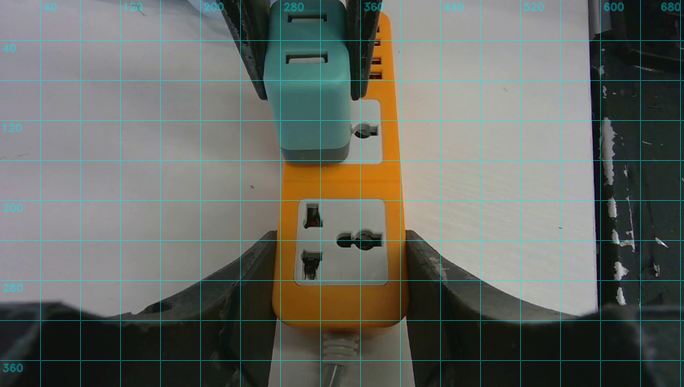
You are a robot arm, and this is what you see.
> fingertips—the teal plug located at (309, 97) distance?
6.7 cm
